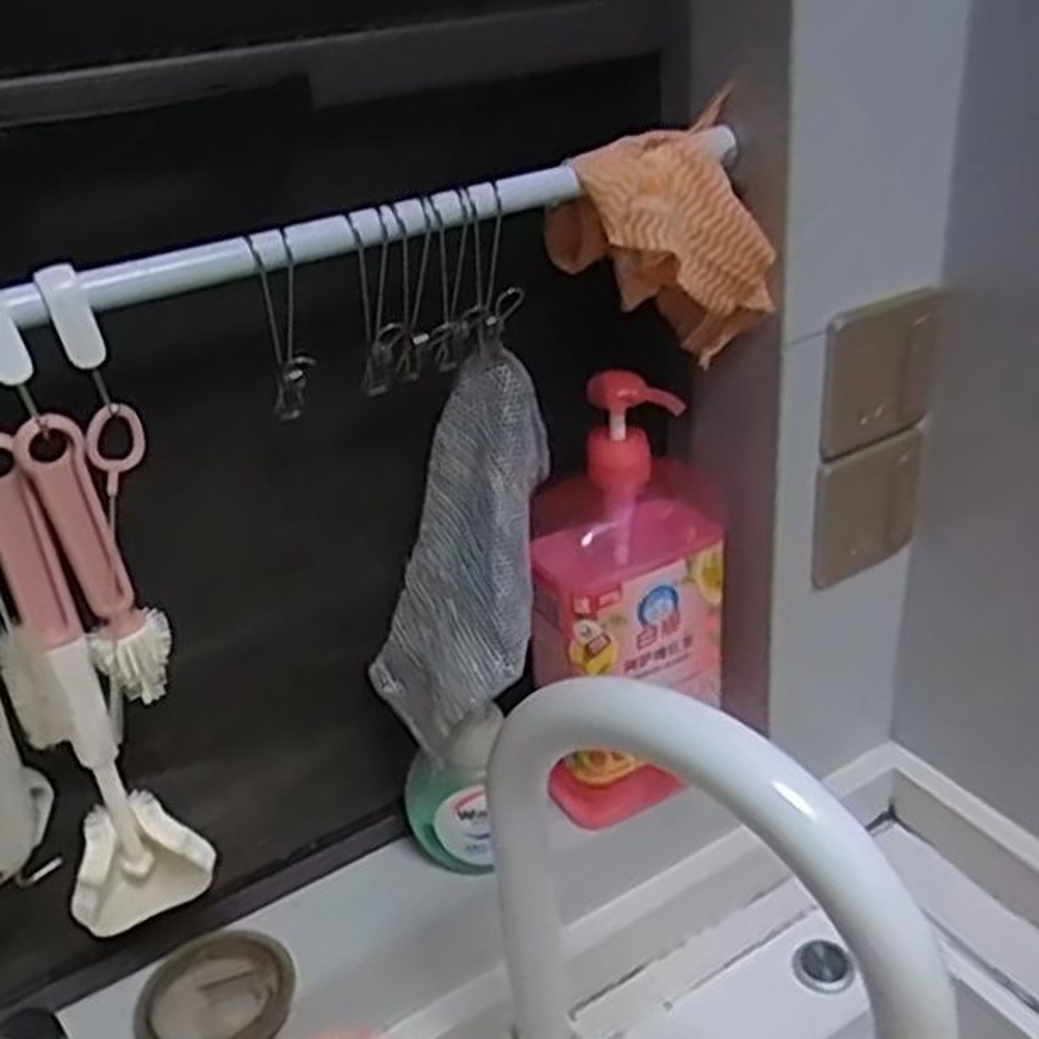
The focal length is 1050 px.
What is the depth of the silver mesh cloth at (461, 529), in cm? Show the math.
Edge pixels: (527, 373), (424, 752)
Physical size: about 21.5 cm
Size in the image = sqrt((527 - 424)^2 + (752 - 373)^2) = 393 px
Depth = focal length * physical size / size in the image = 1050 * 21.5 / 393 = 57.4 cm
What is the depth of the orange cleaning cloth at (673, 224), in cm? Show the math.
Edge pixels: (601, 146), (708, 368)
Physical size: about 12.9 cm
Size in the image = sqrt((708 - 601)^2 + (368 - 146)^2) = 246 px
Depth = focal length * physical size / size in the image = 1050 * 12.9 / 246 = 55.1 cm
